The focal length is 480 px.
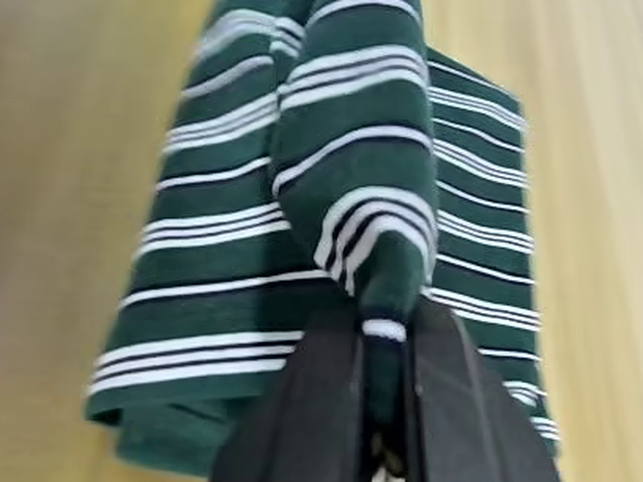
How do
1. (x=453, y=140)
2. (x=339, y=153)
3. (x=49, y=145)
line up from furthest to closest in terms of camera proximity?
(x=453, y=140) → (x=49, y=145) → (x=339, y=153)

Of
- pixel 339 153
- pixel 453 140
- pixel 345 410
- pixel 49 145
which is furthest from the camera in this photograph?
pixel 453 140

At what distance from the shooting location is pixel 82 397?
0.467ft

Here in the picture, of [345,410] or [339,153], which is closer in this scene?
[345,410]

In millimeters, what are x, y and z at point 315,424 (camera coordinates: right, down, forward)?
(-1, 25, 62)

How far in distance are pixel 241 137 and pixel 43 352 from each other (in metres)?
0.089

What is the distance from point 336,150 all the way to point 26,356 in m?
0.108

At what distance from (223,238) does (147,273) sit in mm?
25

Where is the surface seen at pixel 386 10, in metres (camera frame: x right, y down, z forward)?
(0.017, -0.060, 0.130)

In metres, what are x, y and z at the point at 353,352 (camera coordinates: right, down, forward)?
(0.005, 0.017, 0.073)

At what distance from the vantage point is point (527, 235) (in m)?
0.238

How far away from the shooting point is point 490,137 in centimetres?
25.8

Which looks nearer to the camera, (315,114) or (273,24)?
(315,114)

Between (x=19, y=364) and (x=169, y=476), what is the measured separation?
0.177 ft

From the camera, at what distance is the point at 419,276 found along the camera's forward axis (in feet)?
0.294

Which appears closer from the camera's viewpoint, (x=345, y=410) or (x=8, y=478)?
(x=345, y=410)

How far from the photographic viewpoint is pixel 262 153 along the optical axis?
0.514ft

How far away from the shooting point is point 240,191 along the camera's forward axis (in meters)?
0.153

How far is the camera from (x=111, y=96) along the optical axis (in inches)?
7.27

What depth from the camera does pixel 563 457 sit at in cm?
24.0

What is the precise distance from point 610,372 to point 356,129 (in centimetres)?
26.7

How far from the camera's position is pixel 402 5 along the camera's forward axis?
0.432 feet

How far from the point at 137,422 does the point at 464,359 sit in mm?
105
